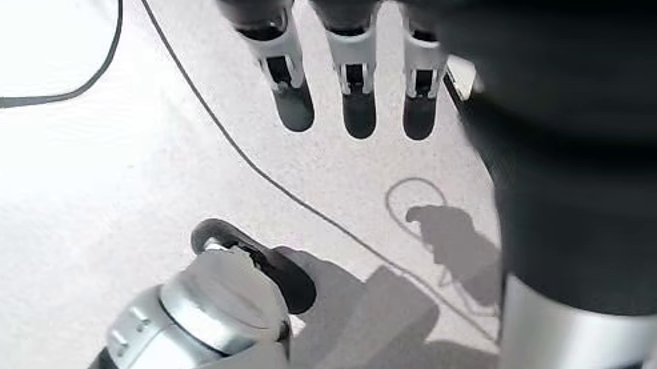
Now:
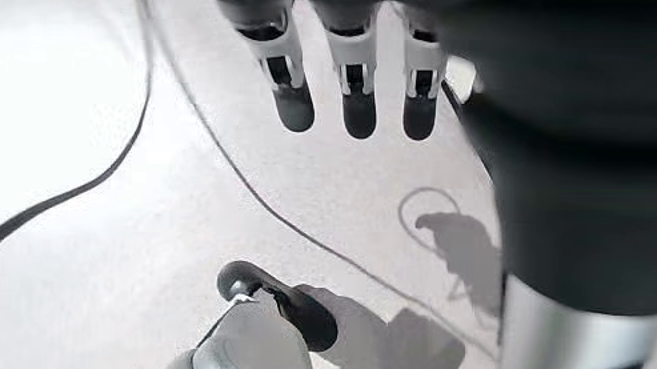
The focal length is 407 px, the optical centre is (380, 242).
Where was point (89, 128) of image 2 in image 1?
[55, 71]
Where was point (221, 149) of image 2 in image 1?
[202, 103]
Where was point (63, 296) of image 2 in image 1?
[27, 248]
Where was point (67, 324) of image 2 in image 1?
[31, 277]
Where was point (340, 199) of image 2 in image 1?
[322, 160]
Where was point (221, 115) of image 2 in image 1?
[198, 64]
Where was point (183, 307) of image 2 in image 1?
[155, 264]
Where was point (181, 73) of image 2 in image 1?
[155, 17]
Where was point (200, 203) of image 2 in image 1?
[174, 157]
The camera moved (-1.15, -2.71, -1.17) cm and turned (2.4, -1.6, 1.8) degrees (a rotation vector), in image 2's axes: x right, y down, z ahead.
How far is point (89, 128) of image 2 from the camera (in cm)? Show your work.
In image 1: (55, 71)
Lens distortion: too large to triangulate
Depth ≈ 53.6 cm
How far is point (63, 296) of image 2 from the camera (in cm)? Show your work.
In image 1: (27, 248)
Lens distortion: too large to triangulate
Depth ≈ 52.7 cm
